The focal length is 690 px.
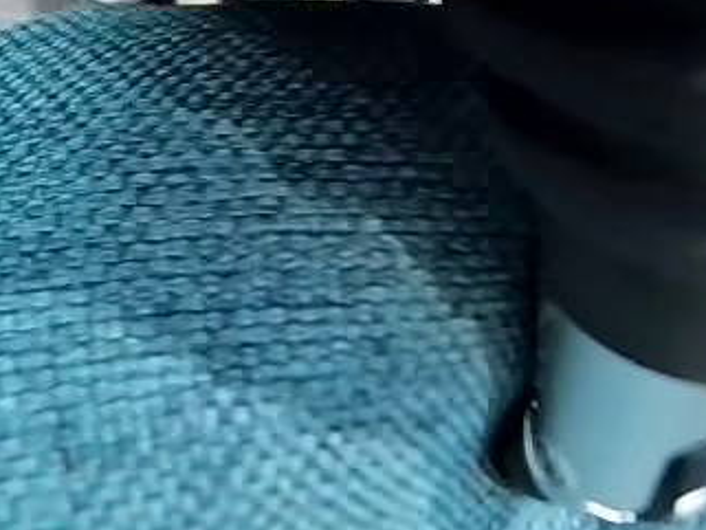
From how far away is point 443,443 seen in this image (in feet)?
0.268

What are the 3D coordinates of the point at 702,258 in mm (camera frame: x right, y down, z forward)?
(30, -1, 60)

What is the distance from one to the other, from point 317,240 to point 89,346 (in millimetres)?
29

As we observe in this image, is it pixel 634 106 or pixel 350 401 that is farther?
pixel 350 401

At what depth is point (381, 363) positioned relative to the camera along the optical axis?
0.081 meters

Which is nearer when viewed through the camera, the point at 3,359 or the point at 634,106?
the point at 634,106

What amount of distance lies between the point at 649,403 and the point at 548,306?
15 mm

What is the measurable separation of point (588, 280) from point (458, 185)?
0.079 ft

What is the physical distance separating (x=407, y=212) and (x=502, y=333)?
0.062ft

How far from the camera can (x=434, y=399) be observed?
0.082 m

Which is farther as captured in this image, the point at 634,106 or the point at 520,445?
the point at 520,445

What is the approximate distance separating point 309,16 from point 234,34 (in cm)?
1.1

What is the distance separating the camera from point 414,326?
0.084 metres

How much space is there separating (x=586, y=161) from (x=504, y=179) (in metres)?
0.028

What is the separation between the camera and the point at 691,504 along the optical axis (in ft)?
0.285

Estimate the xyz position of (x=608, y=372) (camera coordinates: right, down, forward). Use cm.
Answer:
(2.8, 1.2, 7.5)

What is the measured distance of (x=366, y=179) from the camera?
0.286 ft

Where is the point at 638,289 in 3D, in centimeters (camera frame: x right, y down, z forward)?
(2.8, 0.2, 6.7)

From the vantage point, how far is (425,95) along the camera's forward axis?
9.2cm

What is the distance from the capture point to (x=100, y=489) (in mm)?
74

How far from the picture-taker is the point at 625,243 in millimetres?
63
